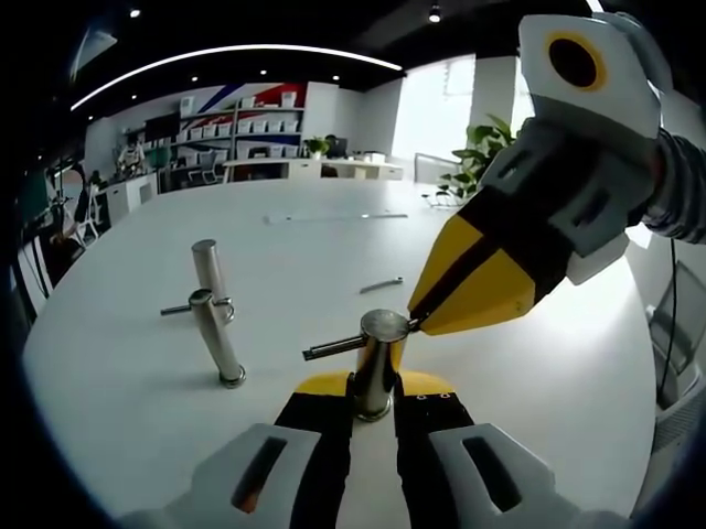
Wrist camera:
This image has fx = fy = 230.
the table near (519, 364)–the spot at (269, 111) distance (centimetres):
542.2
the table near (519, 364) depth value (centimetres):
15.1
distance camera to the spare cotter pin near (382, 284) (centimetres):
23.8
camera-to-spot at (190, 184) distance (centimetres):
344.3
